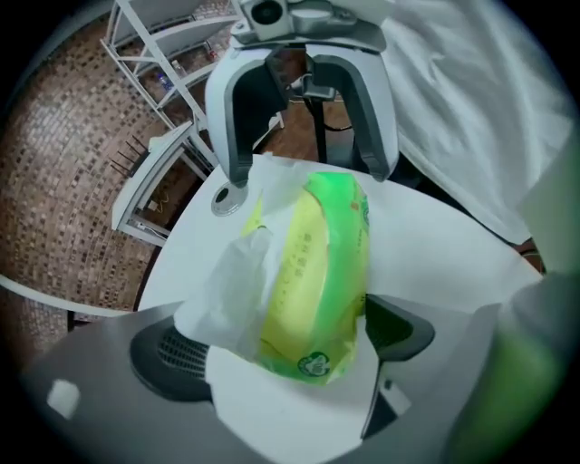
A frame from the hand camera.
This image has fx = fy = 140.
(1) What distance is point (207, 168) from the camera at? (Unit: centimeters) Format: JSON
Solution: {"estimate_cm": 135.9}
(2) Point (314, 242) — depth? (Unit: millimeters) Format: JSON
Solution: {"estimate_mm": 93}
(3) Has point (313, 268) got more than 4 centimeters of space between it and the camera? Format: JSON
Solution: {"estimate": true}
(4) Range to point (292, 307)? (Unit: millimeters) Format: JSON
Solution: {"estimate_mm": 80}
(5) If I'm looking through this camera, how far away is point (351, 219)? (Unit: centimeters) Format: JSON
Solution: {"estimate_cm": 10.0}
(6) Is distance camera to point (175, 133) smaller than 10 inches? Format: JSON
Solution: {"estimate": false}
